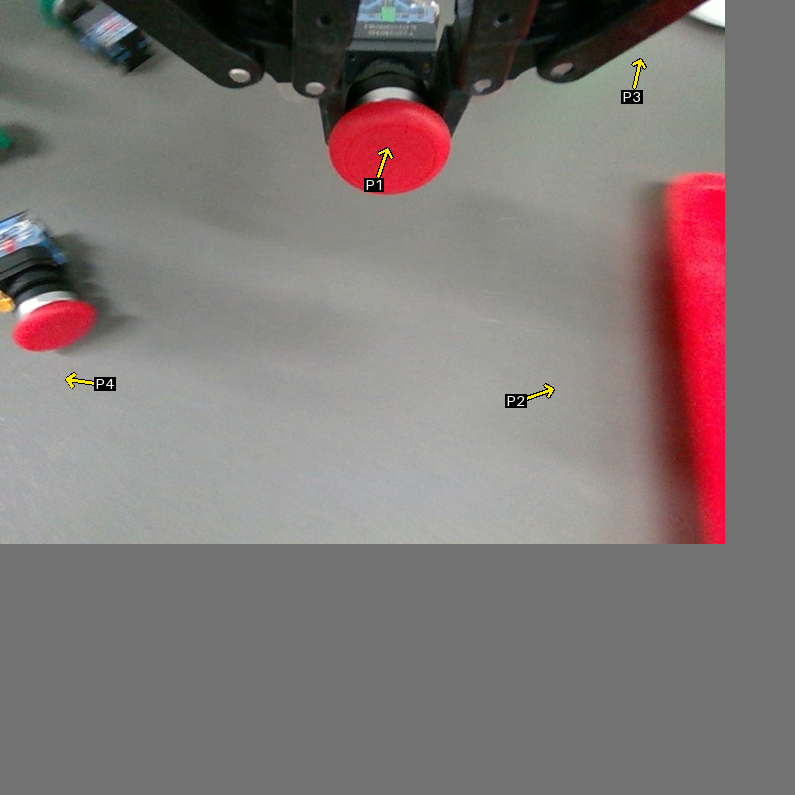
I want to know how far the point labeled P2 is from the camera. 0.278 m.
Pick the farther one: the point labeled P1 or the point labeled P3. The point labeled P3.
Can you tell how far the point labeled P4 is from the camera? 0.247 m.
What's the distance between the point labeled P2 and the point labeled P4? 0.291 m.
